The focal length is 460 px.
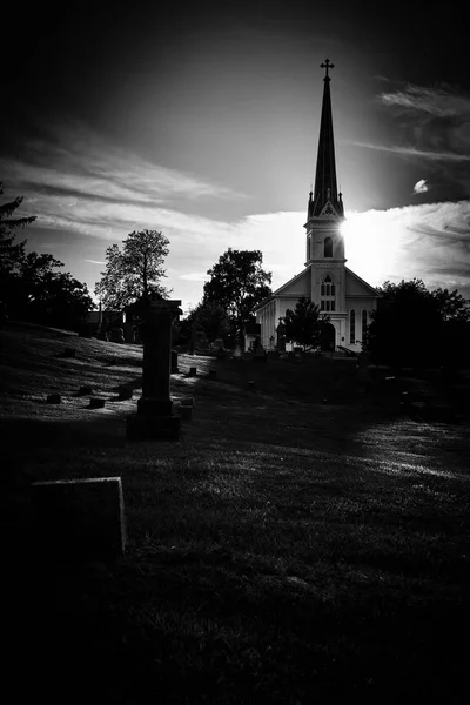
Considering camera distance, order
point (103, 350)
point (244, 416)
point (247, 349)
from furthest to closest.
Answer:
point (247, 349) → point (103, 350) → point (244, 416)

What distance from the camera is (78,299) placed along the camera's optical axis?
2655 inches

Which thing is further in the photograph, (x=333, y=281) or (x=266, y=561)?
(x=333, y=281)

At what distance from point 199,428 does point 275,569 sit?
27.8ft

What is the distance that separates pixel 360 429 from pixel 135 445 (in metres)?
8.88

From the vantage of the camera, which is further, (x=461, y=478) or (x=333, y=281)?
(x=333, y=281)

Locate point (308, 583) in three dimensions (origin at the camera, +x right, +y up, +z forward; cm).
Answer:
(50, -157, 314)

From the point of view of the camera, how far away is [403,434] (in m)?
14.4

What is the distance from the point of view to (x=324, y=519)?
179 inches

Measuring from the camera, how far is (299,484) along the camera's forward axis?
5.96 m

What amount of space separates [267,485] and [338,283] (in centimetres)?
5885

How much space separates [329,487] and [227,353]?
32.4m

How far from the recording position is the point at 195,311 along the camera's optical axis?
75.5 meters

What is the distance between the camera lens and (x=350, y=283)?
6359 centimetres

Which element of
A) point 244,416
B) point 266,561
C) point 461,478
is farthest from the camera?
point 244,416

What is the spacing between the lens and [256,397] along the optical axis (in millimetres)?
22047

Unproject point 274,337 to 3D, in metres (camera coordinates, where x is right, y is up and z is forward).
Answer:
(5.38, 2.01, 62.94)

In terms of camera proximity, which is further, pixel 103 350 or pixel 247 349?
pixel 247 349

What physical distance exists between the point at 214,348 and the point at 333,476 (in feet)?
115

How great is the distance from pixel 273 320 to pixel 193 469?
192ft

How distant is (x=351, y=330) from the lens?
62.1 meters

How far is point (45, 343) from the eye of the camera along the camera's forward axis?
25.4 meters

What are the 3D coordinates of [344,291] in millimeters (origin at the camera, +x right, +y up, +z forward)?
(14837, 8172, 62219)
